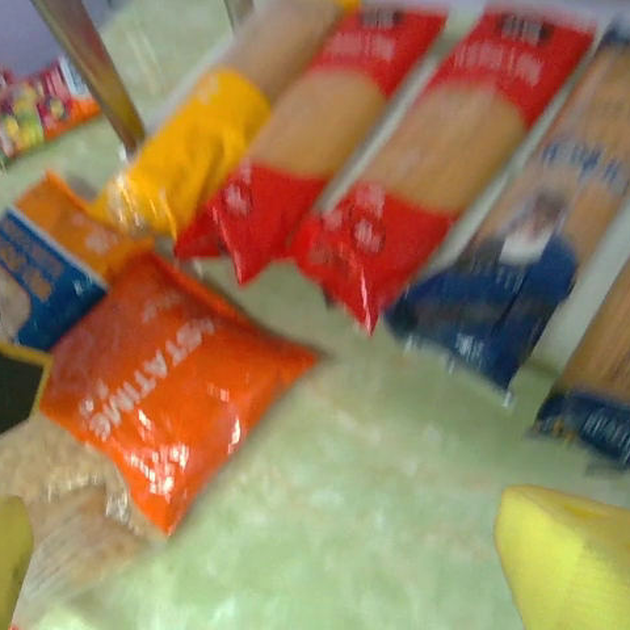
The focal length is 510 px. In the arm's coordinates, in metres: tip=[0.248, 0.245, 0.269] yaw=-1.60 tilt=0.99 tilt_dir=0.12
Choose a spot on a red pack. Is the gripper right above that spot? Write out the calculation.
Red pack: at (487, 95)
Spot straight below the gripper: (364, 587)
Offset right in the picture: about 0.126 m
Offset up in the picture: about 0.282 m
Picture right, in the arm's axes = (cos(yaw), sin(yaw)) = (cos(-1.60), sin(-1.60)) = (-0.029, -1.000)
Picture up, in the arm's axes = (-sin(yaw), cos(yaw)) = (1.000, -0.029)
Move = offset right * picture right + offset up * picture up = 0.126 * (-0.029, -1.000) + 0.282 * (1.000, -0.029) = (0.278, -0.134) m
New position = tip + move = (0.248, 0.245) + (0.278, -0.134) = (0.526, 0.111) m
Length of the move = sqrt(0.278^2 + (-0.134)^2) = 0.309 m
Lined up (within 0.02 m)? 0.309 >= 0.02, so no
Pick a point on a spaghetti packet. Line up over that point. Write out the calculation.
Spaghetti packet: at (487, 307)
Spot straight below the gripper: (364, 587)
Offset right in the picture: about 0.086 m
Offset up in the picture: about 0.121 m
Picture right, in the arm's axes = (cos(yaw), sin(yaw)) = (cos(-1.60), sin(-1.60)) = (-0.029, -1.000)
Picture up, in the arm's axes = (-sin(yaw), cos(yaw)) = (1.000, -0.029)
Move = offset right * picture right + offset up * picture up = 0.086 * (-0.029, -1.000) + 0.121 * (1.000, -0.029) = (0.119, -0.090) m
New position = tip + move = (0.248, 0.245) + (0.119, -0.090) = (0.367, 0.155) m
Length of the move = sqrt(0.119^2 + (-0.090)^2) = 0.149 m
Lined up before moving (within 0.02 m)? 0.149 >= 0.02, so no
